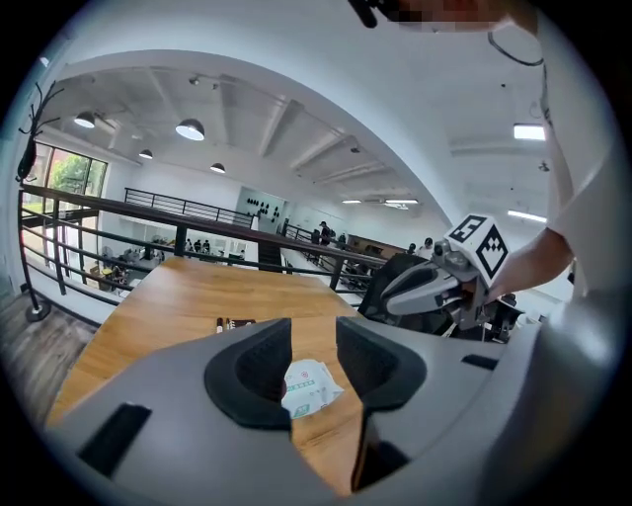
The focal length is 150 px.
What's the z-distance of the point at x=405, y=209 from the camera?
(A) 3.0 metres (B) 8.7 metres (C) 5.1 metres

(C) 5.1 metres

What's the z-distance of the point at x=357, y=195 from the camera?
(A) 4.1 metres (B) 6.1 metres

(B) 6.1 metres

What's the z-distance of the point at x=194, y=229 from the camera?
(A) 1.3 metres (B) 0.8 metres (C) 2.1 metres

(B) 0.8 metres

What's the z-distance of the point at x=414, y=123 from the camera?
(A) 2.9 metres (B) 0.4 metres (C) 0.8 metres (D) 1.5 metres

(D) 1.5 metres

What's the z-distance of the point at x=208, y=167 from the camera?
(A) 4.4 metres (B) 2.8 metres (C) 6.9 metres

(A) 4.4 metres

